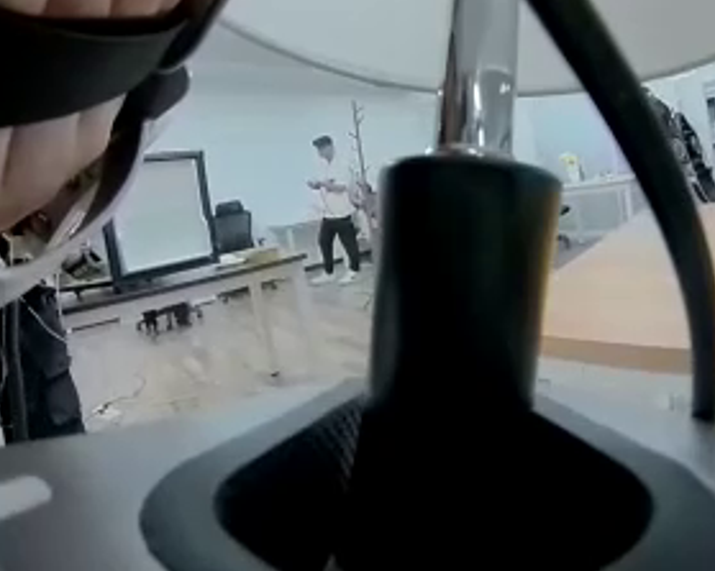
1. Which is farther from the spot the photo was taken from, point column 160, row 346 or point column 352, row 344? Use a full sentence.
In this photo, of point column 160, row 346 and point column 352, row 344, the more distant one is point column 160, row 346.
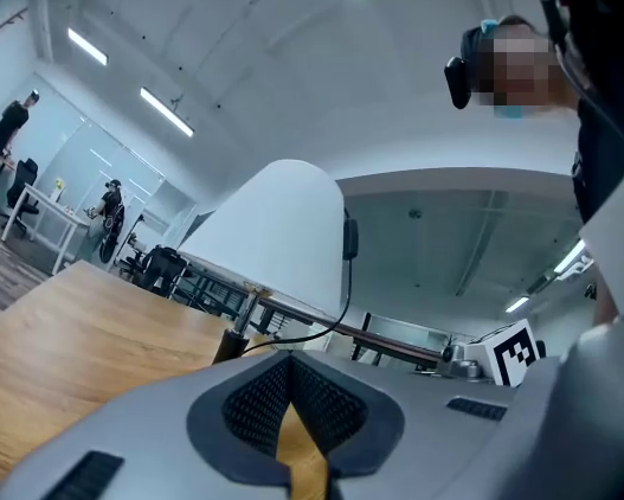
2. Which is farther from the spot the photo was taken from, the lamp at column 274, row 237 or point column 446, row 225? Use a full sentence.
In this photo, of the lamp at column 274, row 237 and point column 446, row 225, the more distant one is point column 446, row 225.
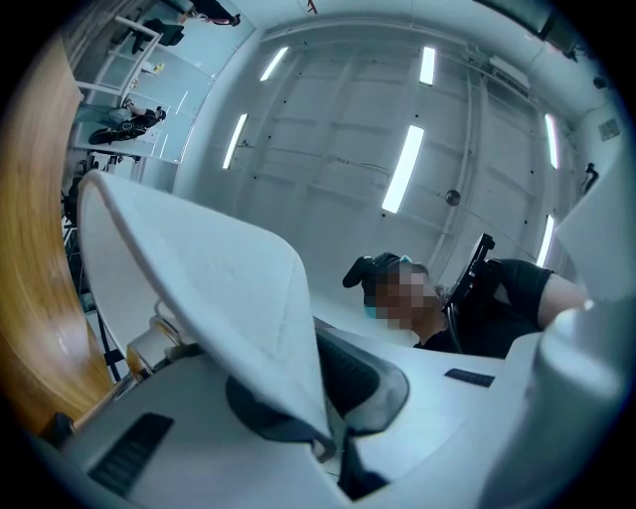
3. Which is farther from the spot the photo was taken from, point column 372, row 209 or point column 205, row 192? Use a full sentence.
In this photo, of point column 372, row 209 and point column 205, row 192, the more distant one is point column 205, row 192.
